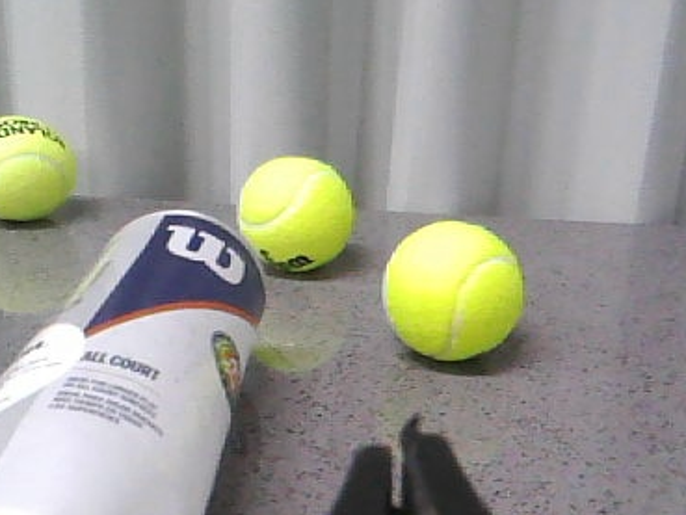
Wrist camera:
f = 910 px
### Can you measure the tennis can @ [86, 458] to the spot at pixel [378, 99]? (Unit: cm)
Just about 46.7 cm.

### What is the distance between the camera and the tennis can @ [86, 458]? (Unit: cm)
23.2 cm or so.

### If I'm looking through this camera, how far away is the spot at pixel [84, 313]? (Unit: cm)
Approximately 30.2 cm.

